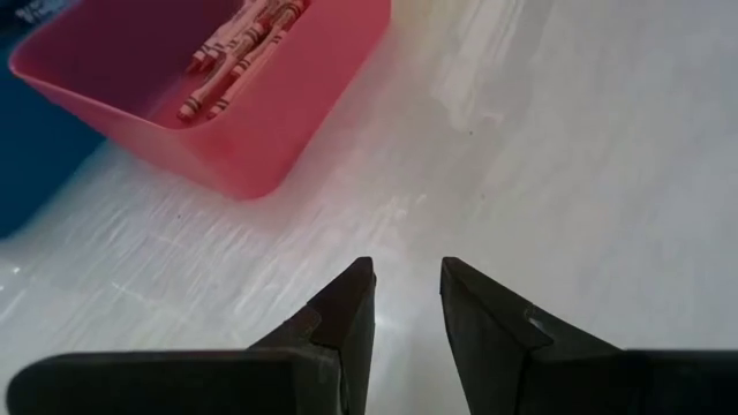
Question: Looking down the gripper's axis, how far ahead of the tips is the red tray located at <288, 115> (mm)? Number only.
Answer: 92

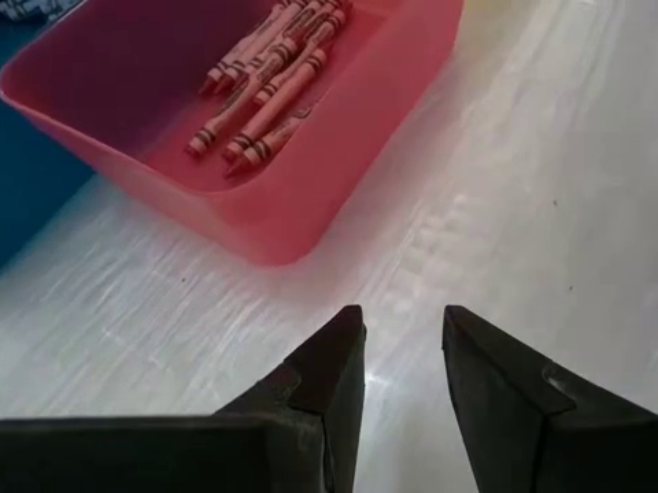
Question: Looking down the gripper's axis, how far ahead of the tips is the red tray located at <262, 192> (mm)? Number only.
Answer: 37

